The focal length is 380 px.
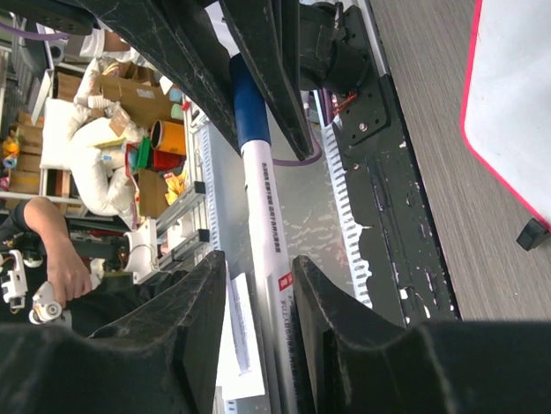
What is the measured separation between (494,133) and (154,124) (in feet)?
9.51

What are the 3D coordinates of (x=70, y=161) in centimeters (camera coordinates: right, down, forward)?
(-167.5, -37.6, 307.0)

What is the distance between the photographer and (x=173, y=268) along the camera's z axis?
1.00m

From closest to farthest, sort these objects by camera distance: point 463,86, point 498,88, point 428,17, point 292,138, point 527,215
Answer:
point 292,138 → point 498,88 → point 527,215 → point 463,86 → point 428,17

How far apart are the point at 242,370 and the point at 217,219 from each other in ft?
1.02

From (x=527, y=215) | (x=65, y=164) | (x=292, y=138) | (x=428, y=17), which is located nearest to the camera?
(x=292, y=138)

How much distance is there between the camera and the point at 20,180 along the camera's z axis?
3.14 meters

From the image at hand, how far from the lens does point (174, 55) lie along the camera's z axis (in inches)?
4.81

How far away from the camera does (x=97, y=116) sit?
122.04 inches

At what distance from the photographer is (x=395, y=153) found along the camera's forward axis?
1.564 feet

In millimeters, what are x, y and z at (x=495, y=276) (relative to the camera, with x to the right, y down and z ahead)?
(213, 68, 372)

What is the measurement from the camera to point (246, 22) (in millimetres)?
117

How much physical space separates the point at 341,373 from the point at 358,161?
483mm

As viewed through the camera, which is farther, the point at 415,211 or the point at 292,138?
the point at 415,211

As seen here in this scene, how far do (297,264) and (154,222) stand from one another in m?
0.99

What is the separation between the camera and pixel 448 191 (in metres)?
0.42

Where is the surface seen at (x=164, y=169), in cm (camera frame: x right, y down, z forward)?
(-85.9, -28.6, 293.1)

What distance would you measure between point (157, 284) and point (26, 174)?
9.191 ft

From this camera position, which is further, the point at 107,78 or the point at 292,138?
the point at 107,78

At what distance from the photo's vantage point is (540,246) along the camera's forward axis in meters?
0.34

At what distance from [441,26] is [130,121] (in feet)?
9.21

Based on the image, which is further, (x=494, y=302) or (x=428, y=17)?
(x=428, y=17)

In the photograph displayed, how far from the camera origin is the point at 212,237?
826 mm
